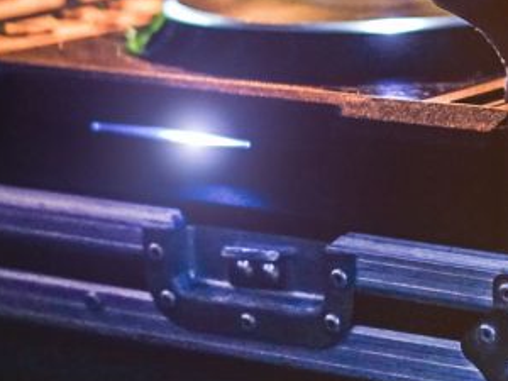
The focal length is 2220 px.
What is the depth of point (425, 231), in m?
1.01
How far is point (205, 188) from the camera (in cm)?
107.9
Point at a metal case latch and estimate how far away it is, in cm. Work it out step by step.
Pixel: (251, 285)
Endpoints: (146, 265), (351, 303)
Size in the image = √((351 − 146)² + (303 − 265)²) = 208 px
Physical size ≈ 10.0 cm
Depth = focal length × physical size / size in the image = 2220 × 10.0 / 208 = 106.7 cm
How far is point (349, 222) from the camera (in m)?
1.03
